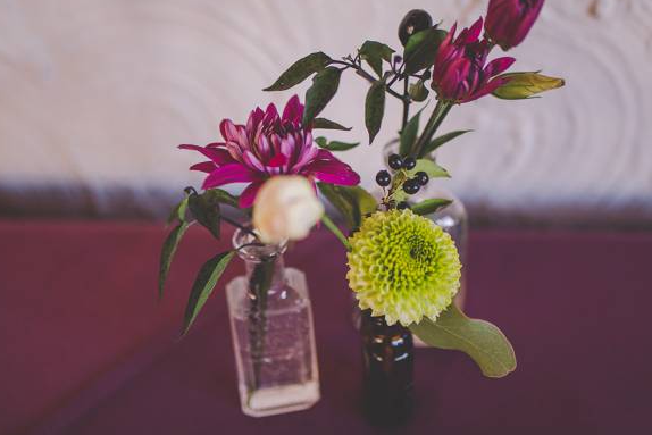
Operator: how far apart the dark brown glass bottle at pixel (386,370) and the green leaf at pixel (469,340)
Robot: about 7.3 centimetres
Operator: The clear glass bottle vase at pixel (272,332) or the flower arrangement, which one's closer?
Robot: the flower arrangement
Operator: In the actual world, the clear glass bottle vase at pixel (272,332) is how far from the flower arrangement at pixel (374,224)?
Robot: about 13.1 centimetres
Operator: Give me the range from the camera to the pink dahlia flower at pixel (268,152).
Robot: about 37.6 centimetres
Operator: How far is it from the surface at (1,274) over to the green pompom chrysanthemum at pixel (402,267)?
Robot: about 40.3 centimetres
